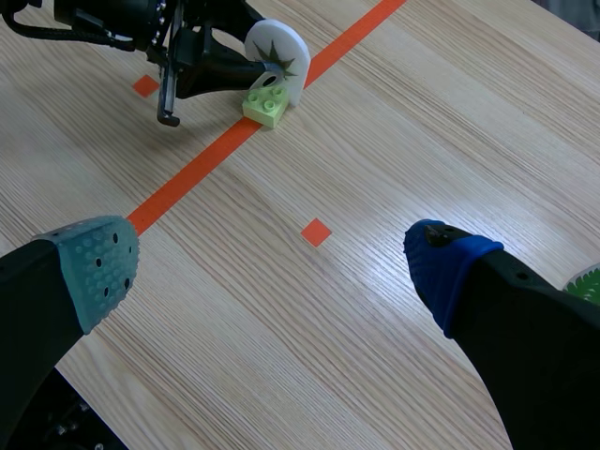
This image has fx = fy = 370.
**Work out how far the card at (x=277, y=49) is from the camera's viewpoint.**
It's roughly 29.1 centimeters from the lens.

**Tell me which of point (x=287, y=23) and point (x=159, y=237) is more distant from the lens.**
Point (x=287, y=23) is farther.

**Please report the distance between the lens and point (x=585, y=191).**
About 35.1 centimeters.

